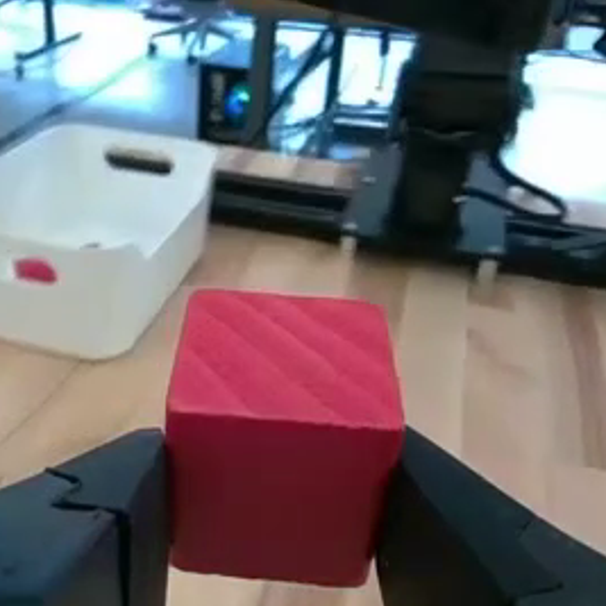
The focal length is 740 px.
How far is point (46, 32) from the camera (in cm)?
410.1
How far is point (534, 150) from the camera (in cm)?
304.3
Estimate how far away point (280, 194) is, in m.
0.644
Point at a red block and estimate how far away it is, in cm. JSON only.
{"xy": [287, 418], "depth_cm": 9.1}
